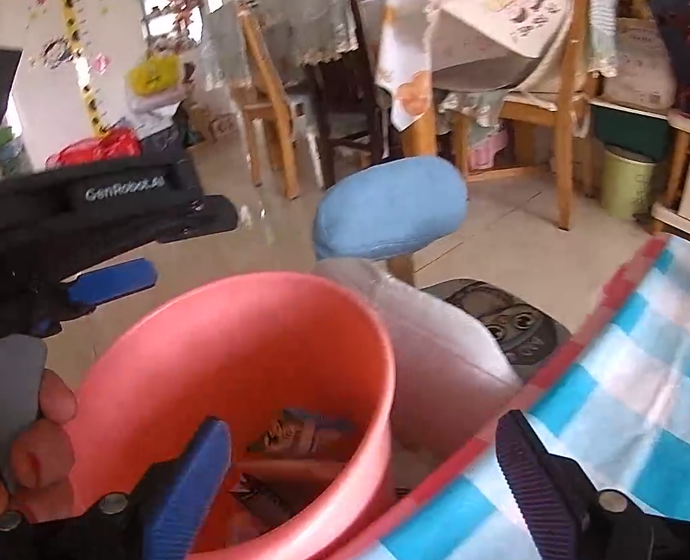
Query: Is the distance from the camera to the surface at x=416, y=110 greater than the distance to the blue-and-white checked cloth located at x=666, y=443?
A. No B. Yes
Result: B. Yes
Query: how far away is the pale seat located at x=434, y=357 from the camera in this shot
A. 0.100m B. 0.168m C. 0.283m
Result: C. 0.283m
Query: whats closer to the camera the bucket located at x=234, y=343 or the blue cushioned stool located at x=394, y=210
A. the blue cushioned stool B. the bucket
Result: B. the bucket
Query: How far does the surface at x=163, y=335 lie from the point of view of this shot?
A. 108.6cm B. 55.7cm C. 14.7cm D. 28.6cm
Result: D. 28.6cm
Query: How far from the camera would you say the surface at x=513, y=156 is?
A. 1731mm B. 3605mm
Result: A. 1731mm
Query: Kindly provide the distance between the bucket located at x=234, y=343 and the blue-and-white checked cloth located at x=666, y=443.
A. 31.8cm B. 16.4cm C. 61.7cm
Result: A. 31.8cm
